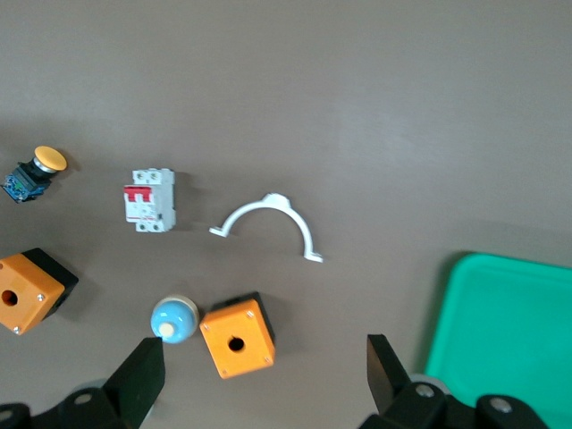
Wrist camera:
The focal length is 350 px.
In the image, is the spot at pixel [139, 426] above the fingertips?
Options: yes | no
no
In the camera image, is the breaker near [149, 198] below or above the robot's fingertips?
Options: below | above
above
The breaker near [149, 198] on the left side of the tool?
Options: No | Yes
Yes
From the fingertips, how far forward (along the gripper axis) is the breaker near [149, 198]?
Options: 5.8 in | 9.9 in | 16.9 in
9.9 in
